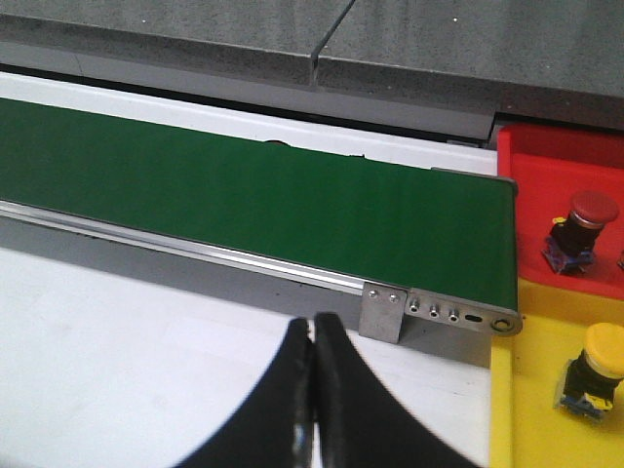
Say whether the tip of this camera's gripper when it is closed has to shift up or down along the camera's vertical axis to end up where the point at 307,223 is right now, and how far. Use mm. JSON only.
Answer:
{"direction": "up", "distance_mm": 31}

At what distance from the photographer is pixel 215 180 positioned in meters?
0.446

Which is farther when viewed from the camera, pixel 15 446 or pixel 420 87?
pixel 420 87

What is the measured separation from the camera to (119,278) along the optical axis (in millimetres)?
454

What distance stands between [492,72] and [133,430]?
502mm

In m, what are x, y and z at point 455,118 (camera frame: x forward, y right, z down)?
(0.594, 0.181, -0.129)

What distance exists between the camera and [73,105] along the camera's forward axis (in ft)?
2.223

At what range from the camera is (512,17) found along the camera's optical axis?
0.675 m

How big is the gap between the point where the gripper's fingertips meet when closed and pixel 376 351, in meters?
0.292

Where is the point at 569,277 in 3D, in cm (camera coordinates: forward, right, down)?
(44.0, 23.7, 4.9)

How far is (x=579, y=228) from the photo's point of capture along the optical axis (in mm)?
411

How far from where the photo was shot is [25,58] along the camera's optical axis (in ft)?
2.422

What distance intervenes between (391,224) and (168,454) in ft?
0.790

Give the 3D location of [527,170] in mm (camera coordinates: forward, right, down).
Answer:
(565, 256, -62)

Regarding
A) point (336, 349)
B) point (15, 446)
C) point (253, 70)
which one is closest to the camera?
point (336, 349)

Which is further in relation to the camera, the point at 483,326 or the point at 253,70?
the point at 253,70

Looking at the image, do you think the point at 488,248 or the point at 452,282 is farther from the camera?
the point at 488,248

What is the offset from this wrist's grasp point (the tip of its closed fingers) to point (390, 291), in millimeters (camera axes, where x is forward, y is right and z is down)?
(241, 58, 19)

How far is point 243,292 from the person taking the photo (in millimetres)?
441

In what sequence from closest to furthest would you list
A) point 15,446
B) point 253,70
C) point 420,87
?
point 15,446, point 420,87, point 253,70

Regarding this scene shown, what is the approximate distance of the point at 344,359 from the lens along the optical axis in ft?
0.295

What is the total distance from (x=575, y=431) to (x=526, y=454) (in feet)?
0.141

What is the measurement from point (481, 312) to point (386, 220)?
0.352 ft

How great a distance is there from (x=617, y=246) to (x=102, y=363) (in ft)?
1.577

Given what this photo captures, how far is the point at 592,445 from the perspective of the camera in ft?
1.103

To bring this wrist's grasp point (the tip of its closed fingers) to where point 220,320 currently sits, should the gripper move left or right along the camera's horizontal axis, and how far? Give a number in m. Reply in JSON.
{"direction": "left", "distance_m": 0.080}

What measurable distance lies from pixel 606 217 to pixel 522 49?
28.6cm
